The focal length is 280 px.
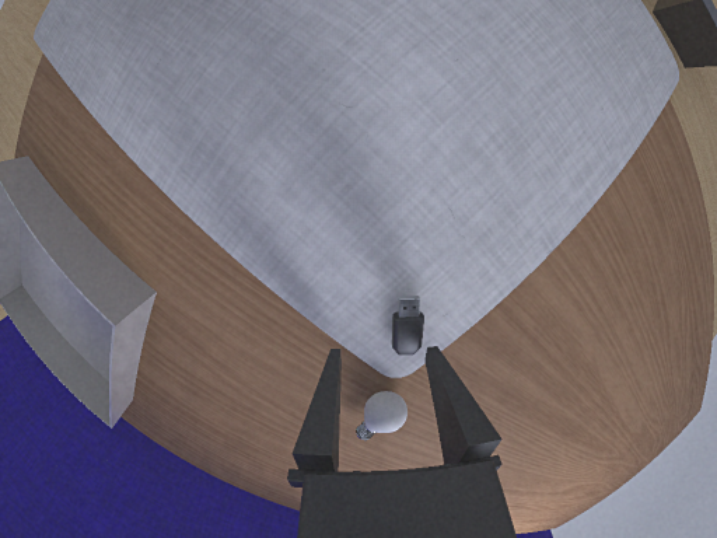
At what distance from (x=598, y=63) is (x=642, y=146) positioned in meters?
0.07

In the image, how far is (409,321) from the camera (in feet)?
0.53

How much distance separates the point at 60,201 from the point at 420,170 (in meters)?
0.29

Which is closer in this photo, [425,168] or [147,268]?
[425,168]

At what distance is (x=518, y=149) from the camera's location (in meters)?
0.13

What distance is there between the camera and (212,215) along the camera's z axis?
0.489 ft

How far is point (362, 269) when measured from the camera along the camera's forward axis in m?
0.16

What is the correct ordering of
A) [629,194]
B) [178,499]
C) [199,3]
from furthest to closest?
[178,499] > [629,194] > [199,3]

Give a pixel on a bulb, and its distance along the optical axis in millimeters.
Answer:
(383, 415), 171 millimeters

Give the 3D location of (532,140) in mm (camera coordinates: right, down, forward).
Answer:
(99, -73, 128)

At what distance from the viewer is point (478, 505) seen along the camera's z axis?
0.07 metres

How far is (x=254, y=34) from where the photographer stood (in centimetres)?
11.0

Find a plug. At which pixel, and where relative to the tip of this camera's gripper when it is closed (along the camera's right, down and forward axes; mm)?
(408,325), offset (13, -19, -5)

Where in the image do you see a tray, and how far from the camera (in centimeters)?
[58, 299], 17.7 centimeters

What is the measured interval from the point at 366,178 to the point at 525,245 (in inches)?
4.10

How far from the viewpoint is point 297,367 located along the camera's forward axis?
7.49 inches

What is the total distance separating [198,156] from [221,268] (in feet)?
0.23

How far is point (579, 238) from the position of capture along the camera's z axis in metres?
0.15

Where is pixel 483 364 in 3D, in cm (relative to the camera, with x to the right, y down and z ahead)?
(9.3, 7.1, 18.8)

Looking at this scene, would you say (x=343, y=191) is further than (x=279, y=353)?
No
